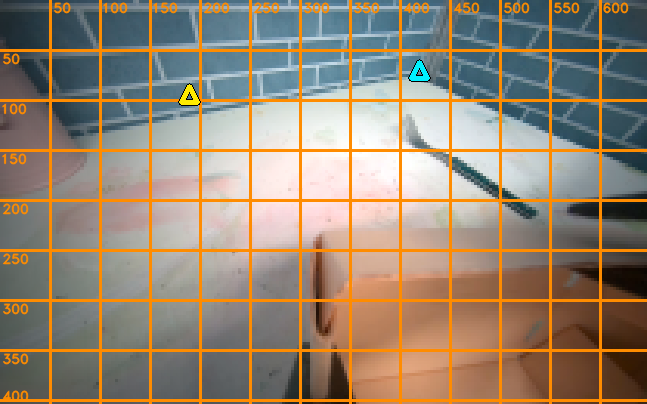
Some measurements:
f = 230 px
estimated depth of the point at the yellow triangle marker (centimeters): 39
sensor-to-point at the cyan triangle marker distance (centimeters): 65
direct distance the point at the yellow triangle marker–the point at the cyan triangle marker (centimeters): 61
